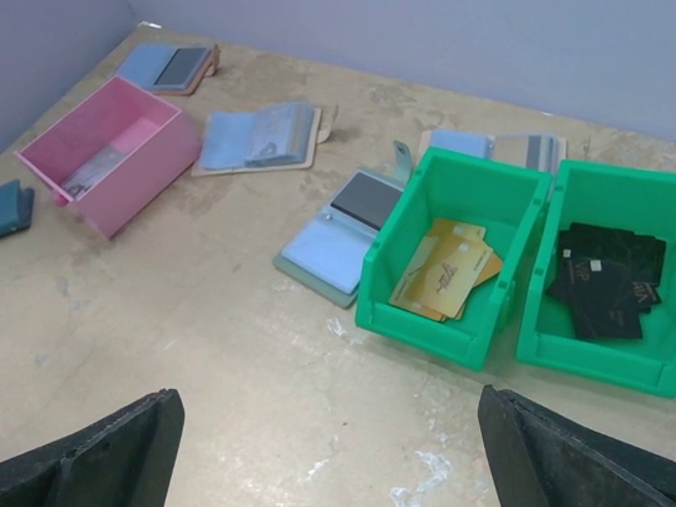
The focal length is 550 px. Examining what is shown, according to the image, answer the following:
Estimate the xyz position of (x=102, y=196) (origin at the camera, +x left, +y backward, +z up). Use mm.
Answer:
(271, -628, 65)

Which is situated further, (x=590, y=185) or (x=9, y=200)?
(x=9, y=200)

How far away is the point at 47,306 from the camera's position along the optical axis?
0.624 metres

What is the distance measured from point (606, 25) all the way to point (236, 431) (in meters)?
0.522

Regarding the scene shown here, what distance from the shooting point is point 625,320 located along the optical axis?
1.540 feet

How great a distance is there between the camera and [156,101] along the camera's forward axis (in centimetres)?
69.1

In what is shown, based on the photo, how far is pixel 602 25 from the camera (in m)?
0.534

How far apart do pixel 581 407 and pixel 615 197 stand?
0.192 meters

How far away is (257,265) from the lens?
23.44 inches

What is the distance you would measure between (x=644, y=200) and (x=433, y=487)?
1.021 feet

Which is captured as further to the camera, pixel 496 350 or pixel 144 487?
pixel 496 350

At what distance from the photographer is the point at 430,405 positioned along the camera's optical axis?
0.469 m

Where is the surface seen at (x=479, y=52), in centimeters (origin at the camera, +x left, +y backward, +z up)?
(-16.3, -63.3, 23.0)

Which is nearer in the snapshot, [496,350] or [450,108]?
[496,350]

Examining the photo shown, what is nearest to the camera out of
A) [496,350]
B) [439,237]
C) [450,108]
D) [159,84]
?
[496,350]

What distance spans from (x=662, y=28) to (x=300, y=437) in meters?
0.498

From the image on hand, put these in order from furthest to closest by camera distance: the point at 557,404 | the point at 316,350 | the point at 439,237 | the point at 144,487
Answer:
the point at 439,237 → the point at 316,350 → the point at 557,404 → the point at 144,487

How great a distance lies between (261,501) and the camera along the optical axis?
1.481 ft

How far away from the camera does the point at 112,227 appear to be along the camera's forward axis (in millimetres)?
660

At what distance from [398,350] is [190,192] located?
341 mm

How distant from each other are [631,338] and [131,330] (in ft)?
1.604

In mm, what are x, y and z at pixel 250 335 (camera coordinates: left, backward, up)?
(88, -546, -83)

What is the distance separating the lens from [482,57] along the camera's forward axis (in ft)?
2.088
